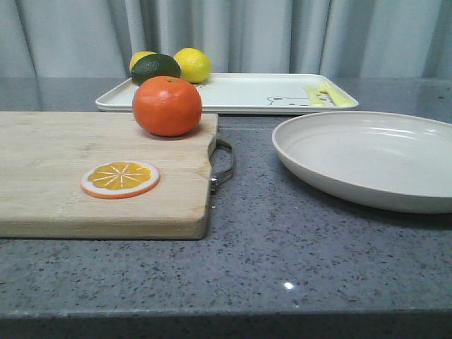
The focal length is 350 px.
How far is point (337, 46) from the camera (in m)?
0.740
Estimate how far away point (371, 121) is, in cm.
39.4
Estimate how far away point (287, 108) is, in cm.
46.9
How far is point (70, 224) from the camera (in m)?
0.221
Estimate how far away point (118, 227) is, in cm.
22.1
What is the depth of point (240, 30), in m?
0.791
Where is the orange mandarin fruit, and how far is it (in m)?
(164, 106), 0.328 m
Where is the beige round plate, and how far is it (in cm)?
(417, 150), 35.4 cm
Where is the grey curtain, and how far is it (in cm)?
(337, 39), 73.5 cm
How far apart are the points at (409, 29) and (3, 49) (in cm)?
85.7
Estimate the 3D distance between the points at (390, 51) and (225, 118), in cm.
50.7
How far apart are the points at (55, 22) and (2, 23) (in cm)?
9.7
